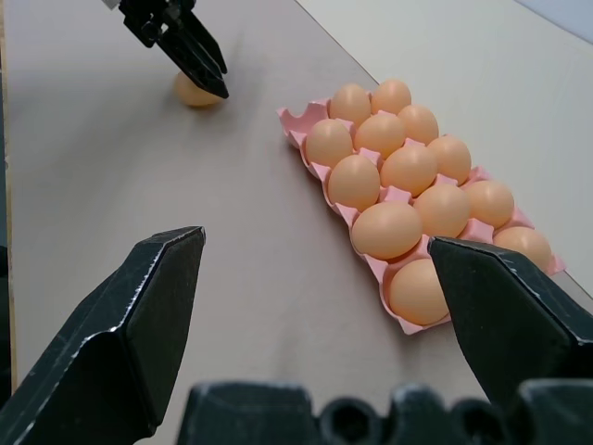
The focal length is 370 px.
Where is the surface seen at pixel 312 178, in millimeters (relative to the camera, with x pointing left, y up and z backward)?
(-18, 38, -329)

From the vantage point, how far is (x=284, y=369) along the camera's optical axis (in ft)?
0.728

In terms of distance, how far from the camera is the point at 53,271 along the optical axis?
9.86 inches

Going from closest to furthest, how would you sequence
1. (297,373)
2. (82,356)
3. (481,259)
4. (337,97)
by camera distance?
(82,356) → (481,259) → (297,373) → (337,97)

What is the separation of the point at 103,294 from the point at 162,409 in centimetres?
2.5

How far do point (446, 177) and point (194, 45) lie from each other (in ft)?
0.815

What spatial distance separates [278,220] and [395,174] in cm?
9.9

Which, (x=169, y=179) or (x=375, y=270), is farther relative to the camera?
(x=169, y=179)

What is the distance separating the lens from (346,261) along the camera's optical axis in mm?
277

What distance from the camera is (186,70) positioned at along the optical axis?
33.1cm

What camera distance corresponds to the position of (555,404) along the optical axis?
0.049 m

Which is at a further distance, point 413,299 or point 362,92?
point 362,92

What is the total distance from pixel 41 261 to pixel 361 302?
0.227m

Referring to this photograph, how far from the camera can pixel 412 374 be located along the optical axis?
22.6cm

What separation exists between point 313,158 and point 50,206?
21.1 cm

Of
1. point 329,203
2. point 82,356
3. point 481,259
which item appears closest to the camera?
point 82,356

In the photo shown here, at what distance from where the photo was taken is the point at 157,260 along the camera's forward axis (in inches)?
2.77

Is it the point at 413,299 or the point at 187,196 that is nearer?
the point at 413,299

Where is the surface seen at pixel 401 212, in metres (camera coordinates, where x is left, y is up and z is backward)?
(-0.074, 0.005, -0.247)

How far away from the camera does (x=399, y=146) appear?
30.9 centimetres

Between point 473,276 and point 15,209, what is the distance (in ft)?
1.061

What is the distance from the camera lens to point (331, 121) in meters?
0.309

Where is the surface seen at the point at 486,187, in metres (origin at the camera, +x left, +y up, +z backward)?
(-0.146, 0.024, -0.273)
